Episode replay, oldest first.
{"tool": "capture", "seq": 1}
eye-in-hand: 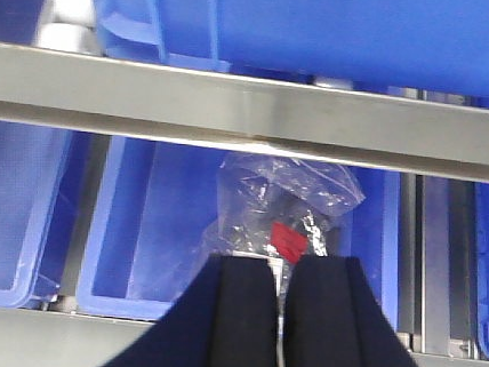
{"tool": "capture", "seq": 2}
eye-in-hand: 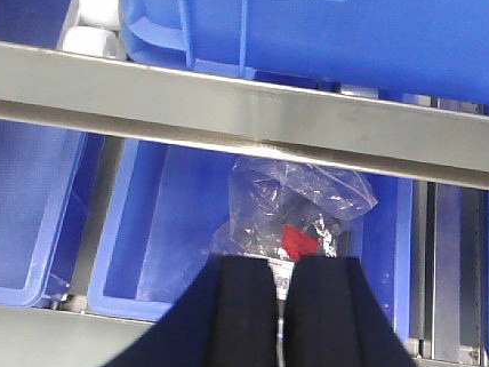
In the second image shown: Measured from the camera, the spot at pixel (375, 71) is 28.3cm away.
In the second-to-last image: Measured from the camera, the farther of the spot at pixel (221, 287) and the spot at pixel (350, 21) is the spot at pixel (350, 21).
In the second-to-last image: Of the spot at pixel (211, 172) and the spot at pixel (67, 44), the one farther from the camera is the spot at pixel (211, 172).
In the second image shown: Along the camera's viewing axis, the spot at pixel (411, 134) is 29.7cm out.
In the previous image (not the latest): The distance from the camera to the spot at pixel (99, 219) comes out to 68.5cm.
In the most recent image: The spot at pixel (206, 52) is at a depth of 28.5cm.
